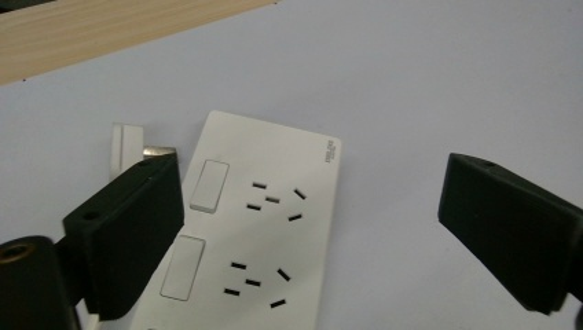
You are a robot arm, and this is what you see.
The distance from the camera to pixel (193, 106) comes out to 21 cm.
The picture puts pixel (17, 36) at a depth of 24 cm.
The camera depth at pixel (404, 72) is 24 cm.
Measured point to point, pixel (193, 106) and pixel (414, 190) are 16 cm apart.
Pixel (323, 183) has a depth from the camera of 17 cm.
Comparing pixel (414, 190) with pixel (404, 19), the nearer to the camera is pixel (414, 190).
In this image, the depth of pixel (480, 85) is roughly 24 cm.
